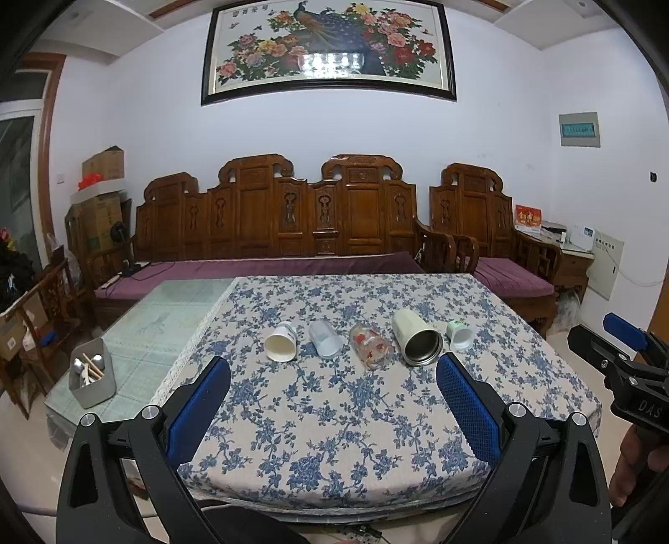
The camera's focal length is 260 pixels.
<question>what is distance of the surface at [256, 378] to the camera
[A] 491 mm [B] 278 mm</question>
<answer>A</answer>
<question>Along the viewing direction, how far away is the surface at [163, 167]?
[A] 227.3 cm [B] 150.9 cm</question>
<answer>B</answer>
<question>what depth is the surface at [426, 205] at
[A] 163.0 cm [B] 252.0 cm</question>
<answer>A</answer>
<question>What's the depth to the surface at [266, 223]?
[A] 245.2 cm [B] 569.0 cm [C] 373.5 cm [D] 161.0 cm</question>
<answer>D</answer>
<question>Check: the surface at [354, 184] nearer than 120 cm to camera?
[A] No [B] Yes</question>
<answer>A</answer>
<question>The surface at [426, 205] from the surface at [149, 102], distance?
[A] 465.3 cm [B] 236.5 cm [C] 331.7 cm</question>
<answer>B</answer>
